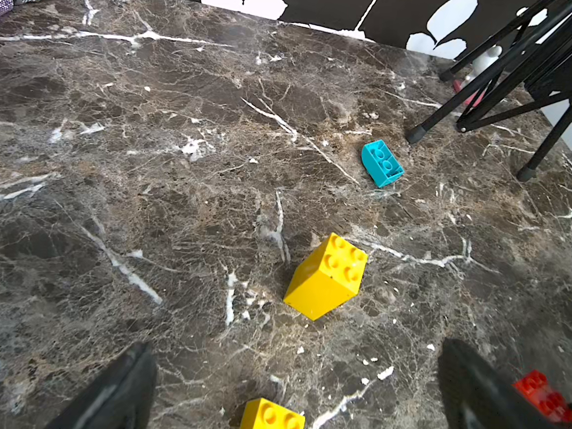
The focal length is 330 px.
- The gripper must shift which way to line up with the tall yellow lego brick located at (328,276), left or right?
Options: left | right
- right
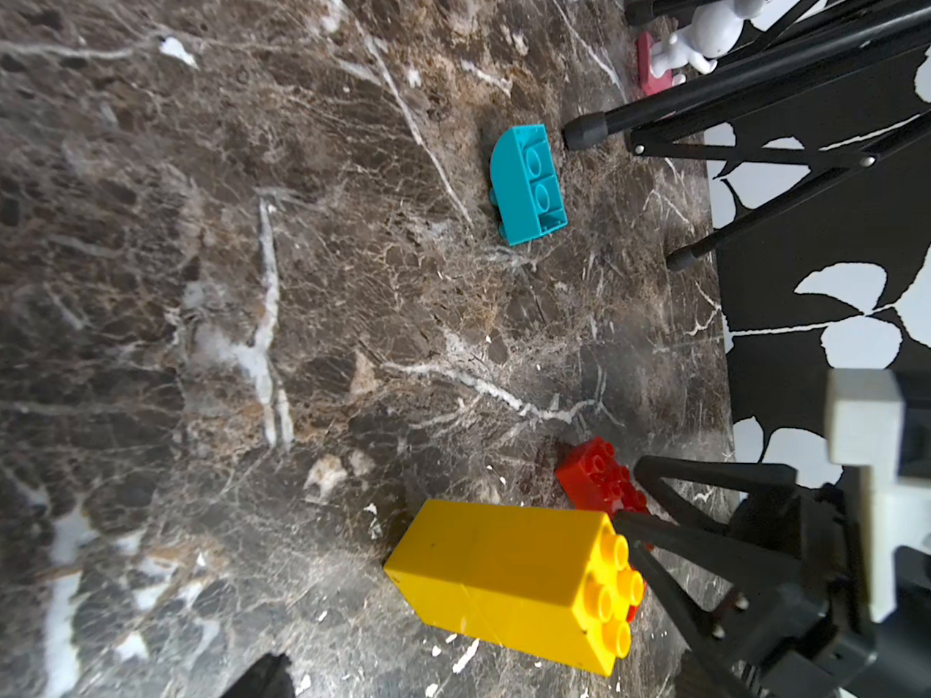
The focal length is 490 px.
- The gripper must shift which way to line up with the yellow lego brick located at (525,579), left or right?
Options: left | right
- right
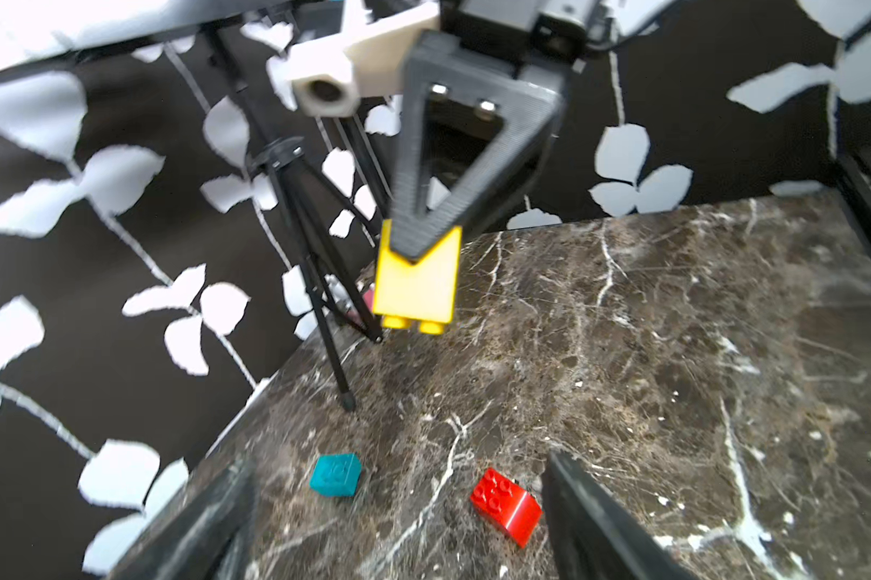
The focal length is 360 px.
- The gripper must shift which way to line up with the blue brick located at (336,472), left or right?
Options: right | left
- left
